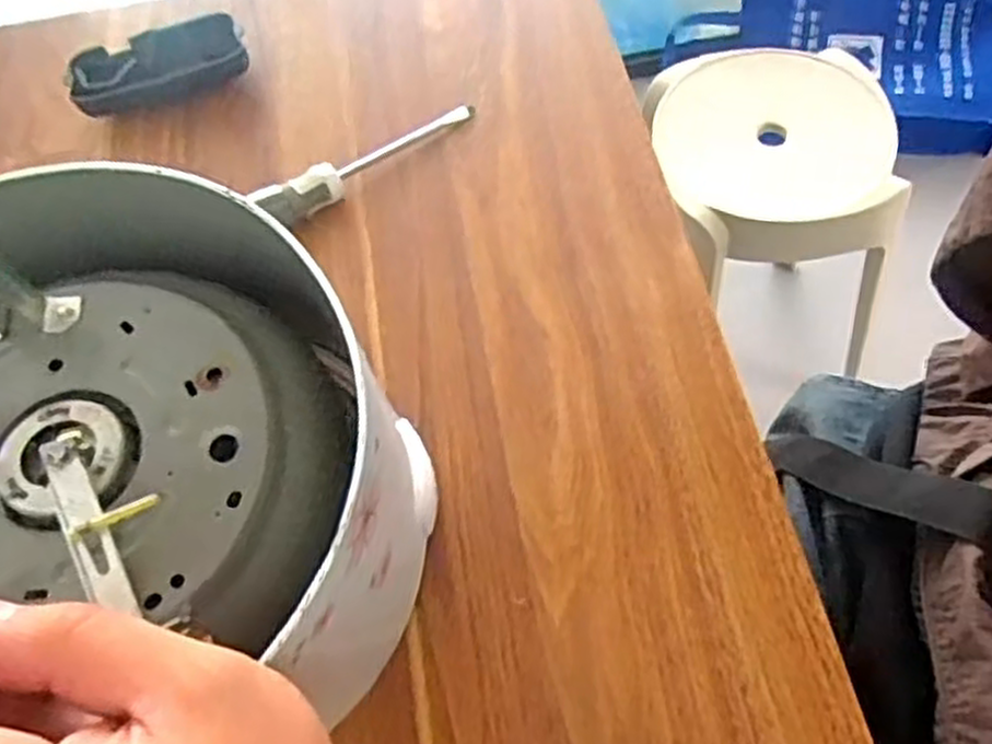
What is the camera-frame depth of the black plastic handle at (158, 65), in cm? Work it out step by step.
Edges: (68, 94), (246, 45)
Actual span across the view ≈ 12.4 cm
Apparent span = √((246 - 68)² + (94 - 45)²) = 185 px
Focal length ≈ 860 px
Depth = focal length · actual span / apparent span = 860 · 12.4 / 185 = 57.6 cm
